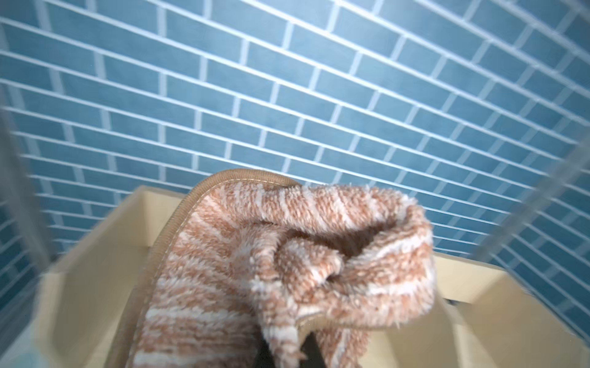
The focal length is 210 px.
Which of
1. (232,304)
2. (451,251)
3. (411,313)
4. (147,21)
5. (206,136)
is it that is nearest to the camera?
(411,313)

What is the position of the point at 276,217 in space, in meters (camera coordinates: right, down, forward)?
(-0.007, 0.011, 0.100)

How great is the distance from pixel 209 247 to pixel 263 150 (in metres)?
0.348

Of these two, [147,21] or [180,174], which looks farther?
[180,174]

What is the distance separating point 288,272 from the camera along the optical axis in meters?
0.074

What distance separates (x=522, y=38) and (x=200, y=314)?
622mm

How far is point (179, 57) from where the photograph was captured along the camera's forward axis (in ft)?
1.110

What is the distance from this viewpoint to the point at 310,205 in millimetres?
93

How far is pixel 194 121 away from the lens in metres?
0.391

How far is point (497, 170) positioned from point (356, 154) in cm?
40.4

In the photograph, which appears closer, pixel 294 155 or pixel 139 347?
pixel 139 347

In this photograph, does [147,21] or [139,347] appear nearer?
[139,347]

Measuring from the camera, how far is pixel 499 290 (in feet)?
1.113

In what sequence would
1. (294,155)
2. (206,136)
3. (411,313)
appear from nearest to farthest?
(411,313), (206,136), (294,155)

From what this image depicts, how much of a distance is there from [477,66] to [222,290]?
55.6 centimetres

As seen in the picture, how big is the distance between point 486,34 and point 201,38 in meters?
0.489

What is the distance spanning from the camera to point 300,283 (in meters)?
0.069

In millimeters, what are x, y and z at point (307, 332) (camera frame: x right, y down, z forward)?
(6, 41, 65)

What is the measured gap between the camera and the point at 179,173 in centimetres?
44.1

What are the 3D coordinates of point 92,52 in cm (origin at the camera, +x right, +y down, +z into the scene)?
(-30.9, -20.7, 32.3)

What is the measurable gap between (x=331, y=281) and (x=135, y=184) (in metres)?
0.508

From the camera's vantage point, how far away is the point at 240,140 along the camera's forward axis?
42.1 centimetres

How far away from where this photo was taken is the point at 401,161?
19.20 inches
